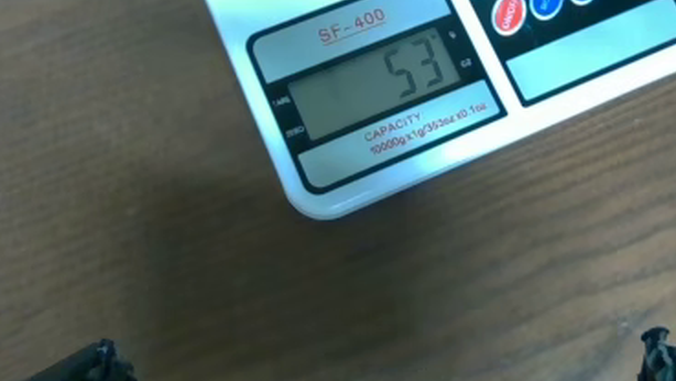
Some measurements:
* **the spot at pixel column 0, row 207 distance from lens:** 0.200 m
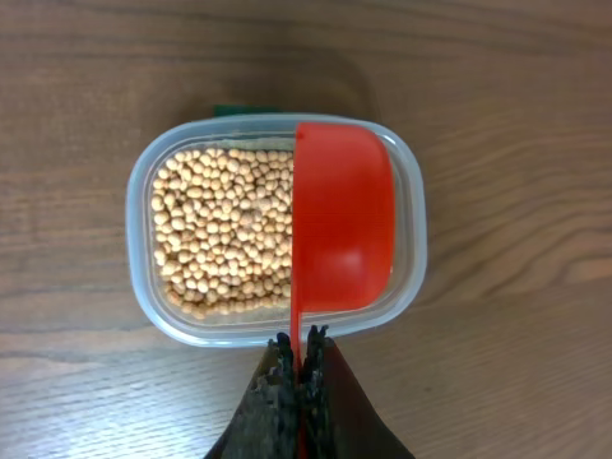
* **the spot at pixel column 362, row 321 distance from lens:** 0.233 m
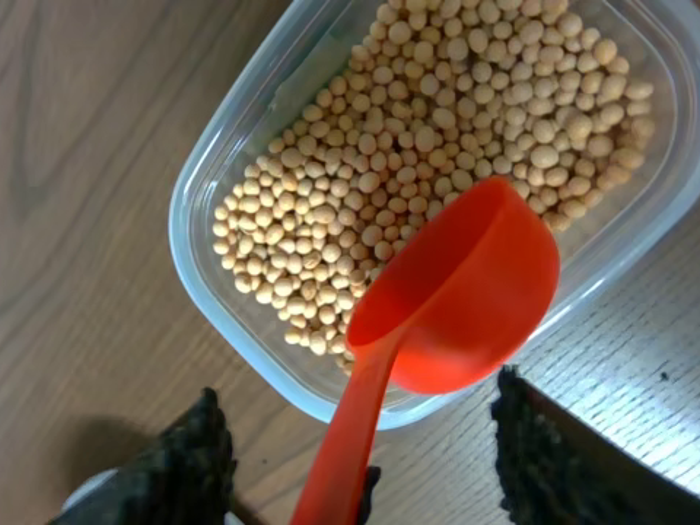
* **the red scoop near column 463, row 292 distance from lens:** 0.106 m
